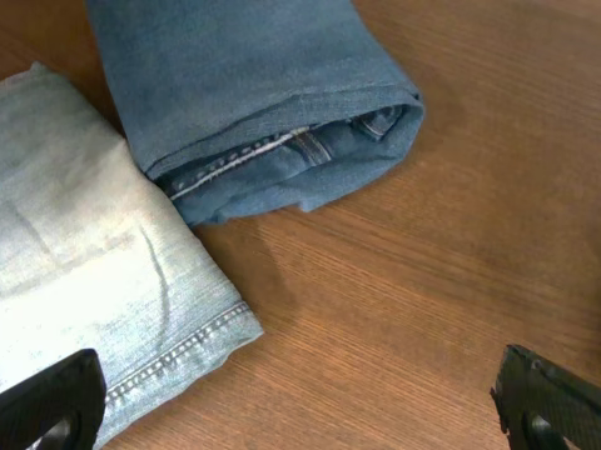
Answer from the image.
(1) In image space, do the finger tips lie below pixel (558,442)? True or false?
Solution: False.
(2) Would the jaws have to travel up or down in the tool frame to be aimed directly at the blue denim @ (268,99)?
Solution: Up.
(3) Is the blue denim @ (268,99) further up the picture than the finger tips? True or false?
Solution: True.
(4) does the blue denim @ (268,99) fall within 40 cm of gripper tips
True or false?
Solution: True.
